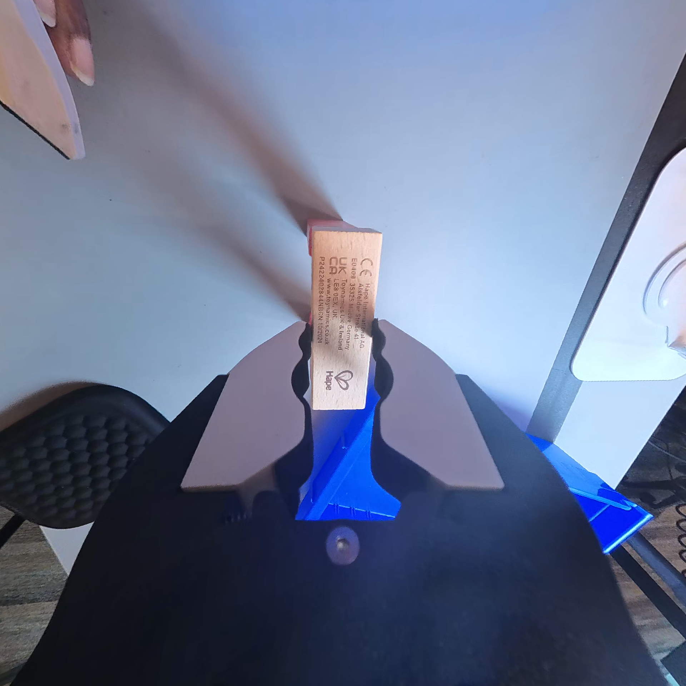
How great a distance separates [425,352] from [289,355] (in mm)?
49

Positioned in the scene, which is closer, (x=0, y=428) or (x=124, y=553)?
(x=124, y=553)

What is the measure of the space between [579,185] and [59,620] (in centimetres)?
35.4

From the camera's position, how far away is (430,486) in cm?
6.4

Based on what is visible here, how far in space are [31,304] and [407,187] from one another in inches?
12.13

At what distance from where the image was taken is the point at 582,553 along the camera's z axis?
0.05 metres

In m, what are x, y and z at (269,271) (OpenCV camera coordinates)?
(-0.061, -0.059, 0.238)

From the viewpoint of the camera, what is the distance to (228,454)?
69 millimetres

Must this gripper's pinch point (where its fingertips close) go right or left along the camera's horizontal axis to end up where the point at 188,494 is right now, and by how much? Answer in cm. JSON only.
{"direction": "left", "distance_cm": 3.3}

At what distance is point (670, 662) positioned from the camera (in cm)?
124.7

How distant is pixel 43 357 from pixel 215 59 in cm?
26.6

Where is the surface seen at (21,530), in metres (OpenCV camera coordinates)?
(-1.454, 0.849, 1.304)

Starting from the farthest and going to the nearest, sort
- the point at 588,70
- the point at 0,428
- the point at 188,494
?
the point at 0,428, the point at 588,70, the point at 188,494

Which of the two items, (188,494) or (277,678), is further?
(188,494)

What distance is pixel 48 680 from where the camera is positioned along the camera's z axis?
0.04 m

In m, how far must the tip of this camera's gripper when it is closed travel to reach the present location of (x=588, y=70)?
0.26

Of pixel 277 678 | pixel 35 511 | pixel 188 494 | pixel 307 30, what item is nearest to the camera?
pixel 277 678

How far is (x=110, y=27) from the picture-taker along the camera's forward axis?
0.17 metres

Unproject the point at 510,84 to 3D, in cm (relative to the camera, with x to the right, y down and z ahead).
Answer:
(11.8, -18.2, 20.3)

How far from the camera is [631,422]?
1.223 feet

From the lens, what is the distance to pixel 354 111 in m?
0.20

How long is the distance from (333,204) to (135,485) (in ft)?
0.70

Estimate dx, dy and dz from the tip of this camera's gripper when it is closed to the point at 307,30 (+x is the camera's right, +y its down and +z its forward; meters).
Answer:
(-0.022, -0.186, 0.034)

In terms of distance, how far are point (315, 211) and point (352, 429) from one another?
0.19 metres

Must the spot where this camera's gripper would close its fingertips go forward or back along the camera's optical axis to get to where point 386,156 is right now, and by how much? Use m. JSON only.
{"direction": "forward", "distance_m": 0.068}

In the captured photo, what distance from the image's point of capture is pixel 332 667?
0.04 meters

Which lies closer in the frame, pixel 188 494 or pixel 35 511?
pixel 188 494
